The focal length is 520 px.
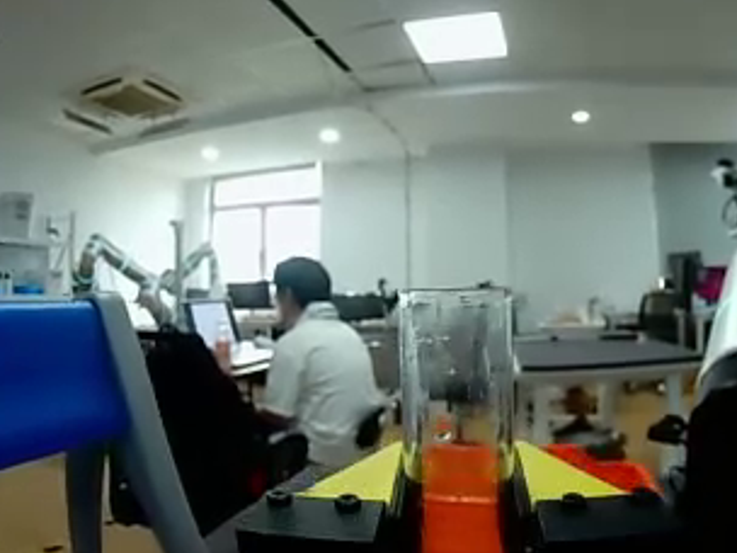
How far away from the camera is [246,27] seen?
286.4cm

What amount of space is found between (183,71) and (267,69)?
0.650 meters

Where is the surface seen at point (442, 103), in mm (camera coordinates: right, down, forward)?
(581, -1423, 4035)

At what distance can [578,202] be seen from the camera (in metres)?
4.867

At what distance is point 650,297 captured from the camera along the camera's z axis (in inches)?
166.50

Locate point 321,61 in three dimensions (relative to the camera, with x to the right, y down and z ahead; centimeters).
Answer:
(-37.3, -149.9, 341.4)

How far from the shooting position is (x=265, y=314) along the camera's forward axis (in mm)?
5840

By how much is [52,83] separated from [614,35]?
411.8 cm

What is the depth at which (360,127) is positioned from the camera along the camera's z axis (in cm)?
458.7

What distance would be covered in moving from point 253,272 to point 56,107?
2959mm

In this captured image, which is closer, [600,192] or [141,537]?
[141,537]

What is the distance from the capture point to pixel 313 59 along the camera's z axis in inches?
132.26

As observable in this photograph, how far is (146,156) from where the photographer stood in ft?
16.917

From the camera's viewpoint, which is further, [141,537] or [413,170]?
[413,170]

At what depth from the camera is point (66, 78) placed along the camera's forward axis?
3265 mm

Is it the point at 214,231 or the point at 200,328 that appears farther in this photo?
the point at 214,231

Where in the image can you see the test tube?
(456, 362)

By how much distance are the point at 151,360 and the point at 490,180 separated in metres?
4.482
